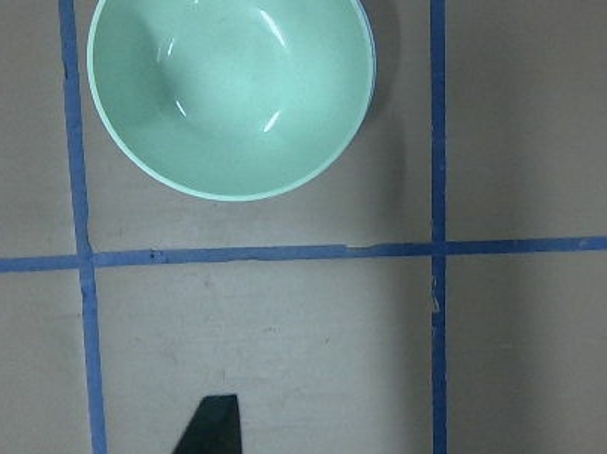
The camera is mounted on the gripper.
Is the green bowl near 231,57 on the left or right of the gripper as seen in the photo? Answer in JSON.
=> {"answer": "left"}
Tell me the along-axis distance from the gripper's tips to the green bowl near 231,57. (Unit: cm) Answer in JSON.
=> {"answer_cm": 29.9}
